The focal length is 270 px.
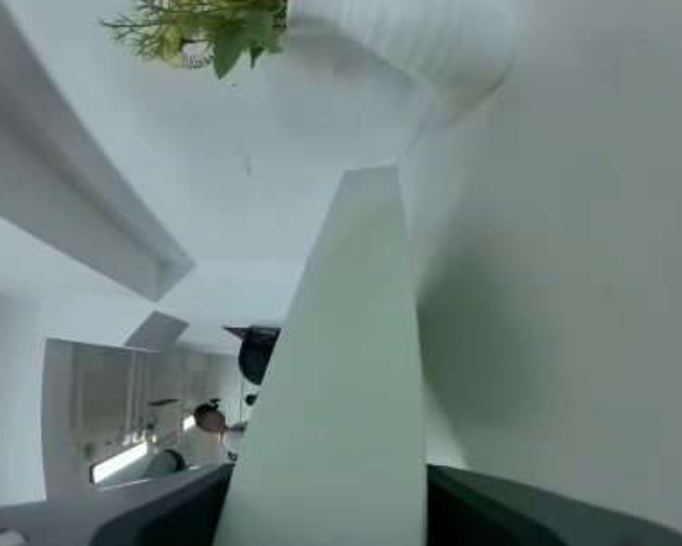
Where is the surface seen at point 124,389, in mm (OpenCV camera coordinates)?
(-2860, 1376, 2702)

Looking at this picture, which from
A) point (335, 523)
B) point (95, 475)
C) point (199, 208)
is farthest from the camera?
point (95, 475)

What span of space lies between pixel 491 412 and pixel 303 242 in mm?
719

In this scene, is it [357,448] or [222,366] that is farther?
[222,366]

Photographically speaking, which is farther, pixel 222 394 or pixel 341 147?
pixel 222 394

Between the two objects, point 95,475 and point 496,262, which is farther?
point 95,475

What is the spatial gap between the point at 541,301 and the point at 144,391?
13.702 feet

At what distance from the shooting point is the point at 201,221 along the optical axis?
716 millimetres

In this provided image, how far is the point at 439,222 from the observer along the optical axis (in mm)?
356

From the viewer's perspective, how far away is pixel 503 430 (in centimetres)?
17.8

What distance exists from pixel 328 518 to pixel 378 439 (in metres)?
0.027

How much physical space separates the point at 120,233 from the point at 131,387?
3119 millimetres

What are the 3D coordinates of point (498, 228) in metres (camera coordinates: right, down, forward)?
(0.147, -0.047, 0.241)

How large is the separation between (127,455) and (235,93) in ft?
12.975

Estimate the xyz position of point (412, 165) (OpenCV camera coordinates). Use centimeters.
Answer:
(12.0, -18.5, 45.6)

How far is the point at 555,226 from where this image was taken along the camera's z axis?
17.8 cm

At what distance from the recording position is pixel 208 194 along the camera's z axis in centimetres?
60.3

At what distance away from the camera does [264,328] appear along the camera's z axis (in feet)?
4.367

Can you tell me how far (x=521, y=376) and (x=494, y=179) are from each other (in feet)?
0.622

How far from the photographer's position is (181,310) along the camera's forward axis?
970 mm

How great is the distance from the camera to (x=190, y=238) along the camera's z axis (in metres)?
0.818

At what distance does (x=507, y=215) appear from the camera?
0.760 feet

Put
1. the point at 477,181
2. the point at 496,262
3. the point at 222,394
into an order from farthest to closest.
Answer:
the point at 222,394, the point at 477,181, the point at 496,262
